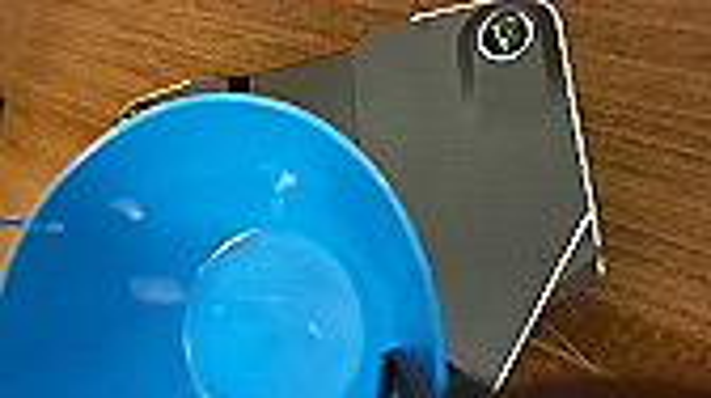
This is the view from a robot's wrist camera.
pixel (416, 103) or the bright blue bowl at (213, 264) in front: The bright blue bowl at (213, 264)
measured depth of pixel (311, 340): 16.8 centimeters
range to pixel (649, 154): 49.0 centimeters
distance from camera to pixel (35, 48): 98.7 centimeters
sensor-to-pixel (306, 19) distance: 73.3 centimeters
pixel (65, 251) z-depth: 14.8 centimeters
